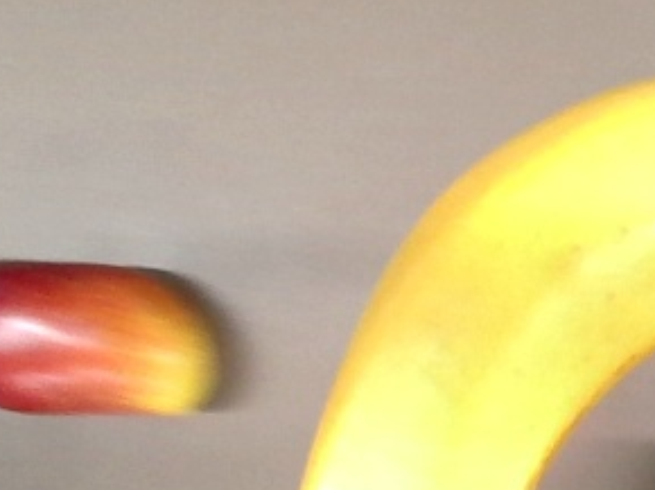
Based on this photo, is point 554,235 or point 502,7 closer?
point 554,235

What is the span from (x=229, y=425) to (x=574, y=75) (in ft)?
0.703

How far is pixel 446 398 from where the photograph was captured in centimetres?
11.2

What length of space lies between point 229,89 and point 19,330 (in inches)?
5.32

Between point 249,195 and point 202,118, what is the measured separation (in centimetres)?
3.9

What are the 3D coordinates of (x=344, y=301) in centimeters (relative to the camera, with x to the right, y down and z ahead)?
(0.8, 2.5, 38.7)

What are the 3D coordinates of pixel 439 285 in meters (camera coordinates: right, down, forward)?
(0.015, 0.005, 0.116)

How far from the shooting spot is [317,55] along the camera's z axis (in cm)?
39.5

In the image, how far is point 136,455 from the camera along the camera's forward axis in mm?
404

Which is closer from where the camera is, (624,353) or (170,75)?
(624,353)

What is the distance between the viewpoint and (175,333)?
362 mm

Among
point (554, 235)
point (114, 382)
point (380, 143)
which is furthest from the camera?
point (380, 143)

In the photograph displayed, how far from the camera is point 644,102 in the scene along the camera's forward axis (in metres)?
0.118

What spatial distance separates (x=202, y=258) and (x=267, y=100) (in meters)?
0.075

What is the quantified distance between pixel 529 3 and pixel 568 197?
0.937 feet

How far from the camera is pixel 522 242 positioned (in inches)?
4.44

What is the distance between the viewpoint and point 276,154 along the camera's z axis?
0.396 meters

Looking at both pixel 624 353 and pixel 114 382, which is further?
pixel 114 382

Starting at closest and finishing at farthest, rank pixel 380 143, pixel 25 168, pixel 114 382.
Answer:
pixel 114 382 < pixel 380 143 < pixel 25 168

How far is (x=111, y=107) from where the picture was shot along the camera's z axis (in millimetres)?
413

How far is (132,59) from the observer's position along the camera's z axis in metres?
0.412

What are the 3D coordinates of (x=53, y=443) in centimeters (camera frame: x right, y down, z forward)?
(-12.5, 9.2, 41.2)

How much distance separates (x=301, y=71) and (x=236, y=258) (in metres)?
0.086
